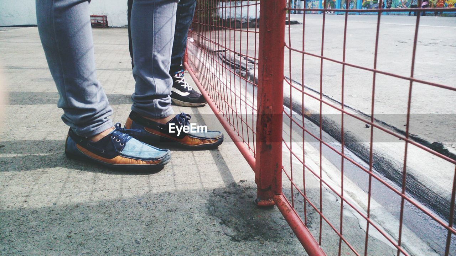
Question: Is the black and white sneaker's width under 20 centimetres? Answer yes or no.
Answer: Yes.

Question: Planning a pinch grasp: is the brown and blue boat shoe at <117, 152> narrower than the 20 centimetres finger gap? Answer yes or no.
Answer: Yes.

Question: If you measured the sneaker sole at <124, 166> with a tape, what would you get along its longest side?
Answer: 24.2 centimetres.

Question: Depth reading at the brown and blue boat shoe at <117, 152>?
Answer: 114.9 centimetres.

Question: How long is it, the brown and blue boat shoe at <117, 152>?
Answer: 26.0 centimetres.

Question: What is the true 3D distance from the brown and blue boat shoe at <117, 152> to the black and white sneaker at <185, 92>?
Answer: 61.0 centimetres.

Question: Of the sneaker sole at <124, 166> and the black and white sneaker, which is a longer way from the camera?
Answer: The black and white sneaker.

